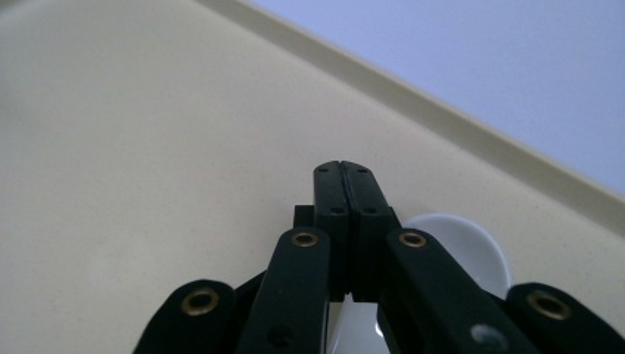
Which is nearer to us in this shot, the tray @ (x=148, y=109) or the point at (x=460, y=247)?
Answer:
The point at (x=460, y=247) is closer.
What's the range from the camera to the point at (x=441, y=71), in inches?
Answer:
The point at (x=441, y=71) sits about 6.8 inches away.
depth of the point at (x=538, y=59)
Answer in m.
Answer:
0.177 metres, roughly.
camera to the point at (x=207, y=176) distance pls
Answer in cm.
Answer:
That's 14.2 centimetres.
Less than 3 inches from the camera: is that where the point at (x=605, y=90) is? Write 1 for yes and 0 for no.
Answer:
0
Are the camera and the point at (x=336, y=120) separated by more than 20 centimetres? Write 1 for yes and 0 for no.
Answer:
0
